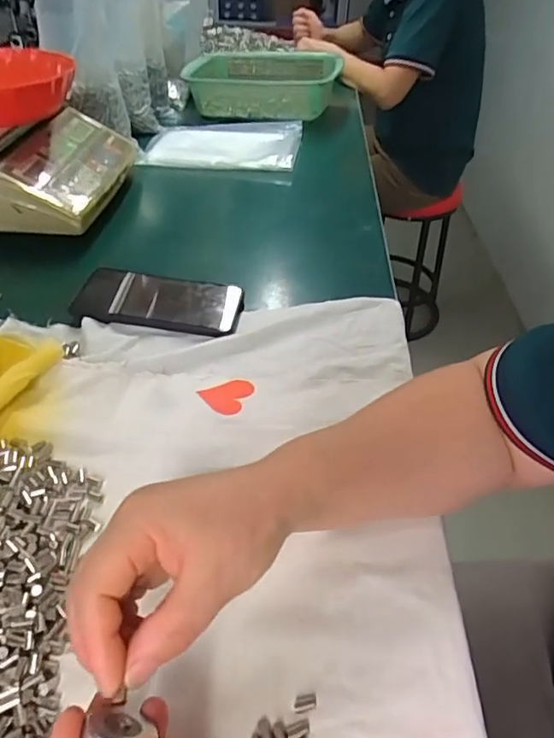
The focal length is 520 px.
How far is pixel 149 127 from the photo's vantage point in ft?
3.089

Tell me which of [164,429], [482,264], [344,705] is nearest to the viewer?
[344,705]

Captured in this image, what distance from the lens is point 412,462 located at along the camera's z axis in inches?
12.05

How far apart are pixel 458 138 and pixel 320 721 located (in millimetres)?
1388

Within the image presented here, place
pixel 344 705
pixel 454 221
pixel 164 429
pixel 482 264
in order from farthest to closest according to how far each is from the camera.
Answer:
pixel 482 264 > pixel 454 221 > pixel 164 429 > pixel 344 705

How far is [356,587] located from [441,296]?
1636mm

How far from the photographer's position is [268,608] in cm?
30.8

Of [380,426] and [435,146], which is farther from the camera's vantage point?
[435,146]

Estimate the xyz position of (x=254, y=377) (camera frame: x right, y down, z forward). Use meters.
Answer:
(-0.020, 0.008, 0.457)

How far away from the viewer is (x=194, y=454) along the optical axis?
39.2 centimetres

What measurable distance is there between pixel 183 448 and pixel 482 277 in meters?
1.696

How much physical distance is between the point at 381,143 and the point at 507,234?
0.737 m

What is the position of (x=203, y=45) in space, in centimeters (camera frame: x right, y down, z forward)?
(-18.0, -78.6, 127.0)

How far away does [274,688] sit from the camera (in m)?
0.278

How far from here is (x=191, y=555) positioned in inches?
8.91

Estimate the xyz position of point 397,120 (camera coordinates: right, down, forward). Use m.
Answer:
(0.286, -0.588, 1.238)

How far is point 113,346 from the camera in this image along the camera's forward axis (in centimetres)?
47.9

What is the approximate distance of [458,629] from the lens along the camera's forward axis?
0.991 ft

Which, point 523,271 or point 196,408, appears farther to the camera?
point 523,271

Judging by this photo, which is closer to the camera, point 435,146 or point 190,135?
point 190,135

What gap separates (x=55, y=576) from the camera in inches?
12.46

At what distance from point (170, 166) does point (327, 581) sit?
708 mm

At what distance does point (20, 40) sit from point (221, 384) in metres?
1.316
